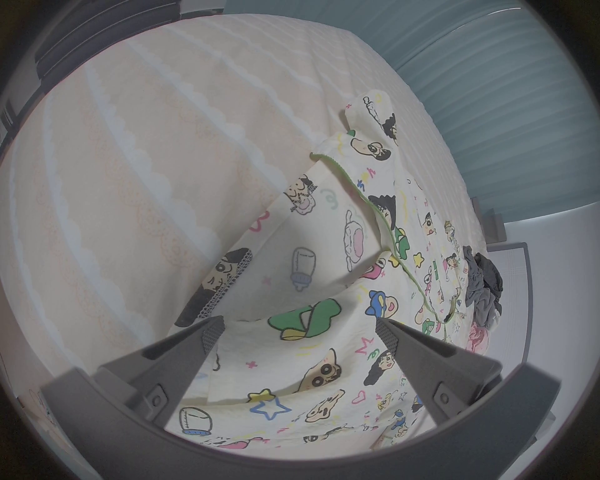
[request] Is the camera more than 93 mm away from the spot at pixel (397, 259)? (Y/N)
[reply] Y
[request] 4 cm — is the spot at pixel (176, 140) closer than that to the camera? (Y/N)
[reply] N
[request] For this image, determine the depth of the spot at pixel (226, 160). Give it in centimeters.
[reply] Approximately 11.7 cm
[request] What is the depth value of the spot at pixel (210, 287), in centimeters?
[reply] Approximately 9.8 cm
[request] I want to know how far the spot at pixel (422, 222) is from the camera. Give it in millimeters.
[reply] Approximately 263 mm
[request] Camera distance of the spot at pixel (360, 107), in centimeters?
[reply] Approximately 16.6 cm
